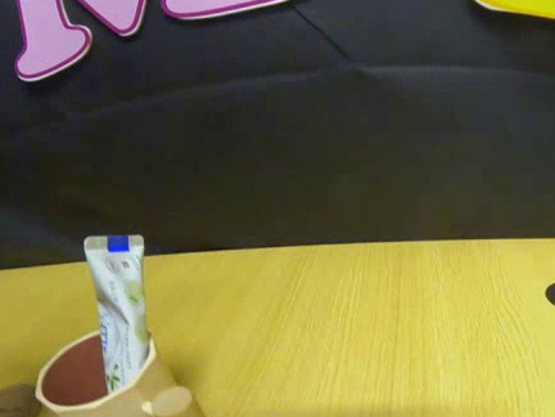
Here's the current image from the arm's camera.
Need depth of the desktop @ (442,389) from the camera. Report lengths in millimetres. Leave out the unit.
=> 249
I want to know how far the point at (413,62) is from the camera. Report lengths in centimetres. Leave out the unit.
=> 38.1
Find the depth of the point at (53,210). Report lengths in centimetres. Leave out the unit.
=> 58.7
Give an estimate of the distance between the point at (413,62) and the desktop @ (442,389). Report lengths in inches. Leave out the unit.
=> 13.4
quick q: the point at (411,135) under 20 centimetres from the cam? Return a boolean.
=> False
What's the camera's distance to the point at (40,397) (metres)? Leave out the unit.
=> 0.182
